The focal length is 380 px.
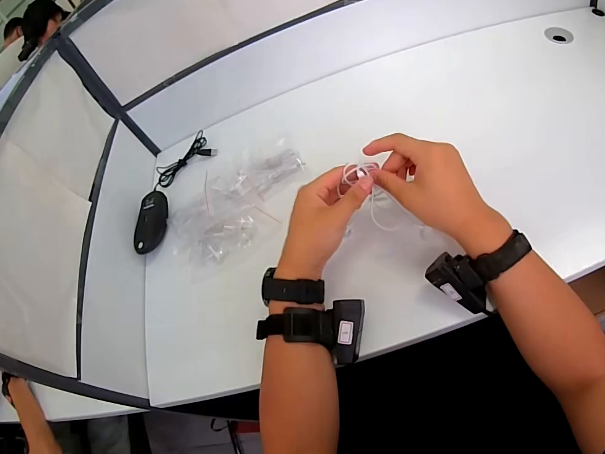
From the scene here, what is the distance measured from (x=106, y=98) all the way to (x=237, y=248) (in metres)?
0.398

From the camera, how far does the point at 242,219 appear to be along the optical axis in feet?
1.723

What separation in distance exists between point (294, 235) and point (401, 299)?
14.2 cm

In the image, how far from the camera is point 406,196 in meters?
0.369

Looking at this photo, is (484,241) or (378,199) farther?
(378,199)

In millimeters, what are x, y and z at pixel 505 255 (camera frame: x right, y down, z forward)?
(190, 28, 318)

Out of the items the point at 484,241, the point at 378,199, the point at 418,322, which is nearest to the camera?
the point at 484,241

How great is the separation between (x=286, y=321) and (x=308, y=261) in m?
0.065

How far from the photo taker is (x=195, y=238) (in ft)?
1.822

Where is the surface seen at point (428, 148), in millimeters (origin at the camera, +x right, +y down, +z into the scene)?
(121, -78, 348)

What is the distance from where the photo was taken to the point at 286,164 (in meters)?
0.560

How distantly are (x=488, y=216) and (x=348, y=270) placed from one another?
0.589 feet

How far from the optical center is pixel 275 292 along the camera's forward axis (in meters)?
0.391

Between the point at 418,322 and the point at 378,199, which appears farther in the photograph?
the point at 378,199

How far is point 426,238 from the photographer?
17.27 inches

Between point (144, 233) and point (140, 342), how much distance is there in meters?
0.174

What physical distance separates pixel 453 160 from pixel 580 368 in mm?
251

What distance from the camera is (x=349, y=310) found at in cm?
38.5

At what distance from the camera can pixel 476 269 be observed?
34.0 centimetres

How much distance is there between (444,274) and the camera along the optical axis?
358 millimetres

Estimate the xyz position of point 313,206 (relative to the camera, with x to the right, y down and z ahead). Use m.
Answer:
(0.011, -0.021, 0.390)

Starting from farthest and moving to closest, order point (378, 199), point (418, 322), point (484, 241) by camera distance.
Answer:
point (378, 199) > point (418, 322) > point (484, 241)
